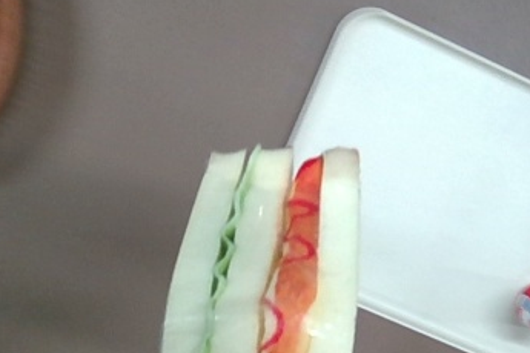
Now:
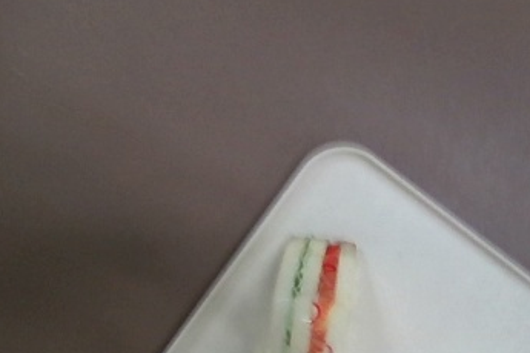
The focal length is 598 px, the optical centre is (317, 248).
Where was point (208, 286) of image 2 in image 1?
[287, 141]
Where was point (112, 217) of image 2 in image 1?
[205, 105]
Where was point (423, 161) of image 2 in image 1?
[425, 9]
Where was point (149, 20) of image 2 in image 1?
out of view
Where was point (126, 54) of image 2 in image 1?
out of view
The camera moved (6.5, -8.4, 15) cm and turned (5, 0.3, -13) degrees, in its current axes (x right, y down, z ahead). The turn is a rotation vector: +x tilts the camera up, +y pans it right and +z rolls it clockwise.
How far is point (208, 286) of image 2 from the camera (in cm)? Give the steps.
Match in image 1: (287, 141)
Lens distortion: small
With the camera's turn undone = (287, 141) rotated by (-5, -0.3, 13) degrees = (303, 189)
Parallax in y = 189 − 286 = -97 px
Pixels from centre = 189 − 248 = -59 px
Depth = (focal length × move down − pixels from centre × move ahead) / parallax = (598 × (-8.4) − (-59) × 15) / (-97) = (-5023.2 − (-885)) / (-97) = -4138.2 / (-97) = 42.7 cm
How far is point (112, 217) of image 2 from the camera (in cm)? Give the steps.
Match in image 1: (205, 105)
Lens distortion: small
With the camera's turn undone = (205, 105) rotated by (-5, -0.3, 13) degrees = (232, 137)
Parallax in x = 232 − 112 = 120 px
Pixels from centre = 232 − 317 = -85 px
Depth = (focal length × move right − pixels from centre × move ahead) / parallax = (598 × 6.5 − (-85) × 15) / 120 = (3887 − (-1275)) / 120 = 5162 / 120 = 43.0 cm
